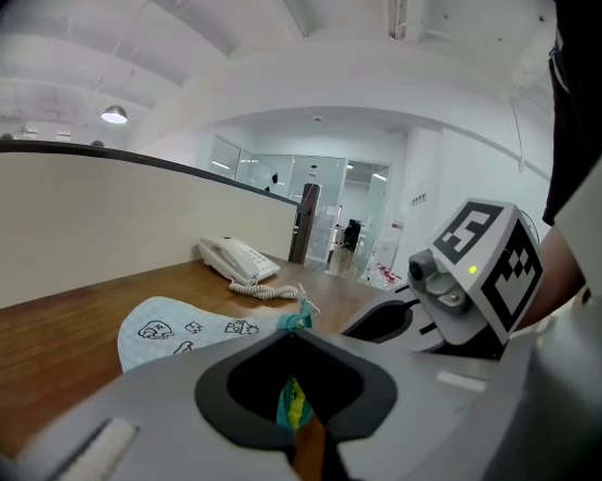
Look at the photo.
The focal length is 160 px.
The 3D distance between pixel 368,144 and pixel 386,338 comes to 4.0 m.
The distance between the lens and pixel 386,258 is 2.5 m.
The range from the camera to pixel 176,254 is 0.4 m.
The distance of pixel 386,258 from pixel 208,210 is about 2.7 m.
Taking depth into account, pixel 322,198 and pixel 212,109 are 2.8 m apart.
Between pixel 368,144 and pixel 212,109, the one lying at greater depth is pixel 368,144.
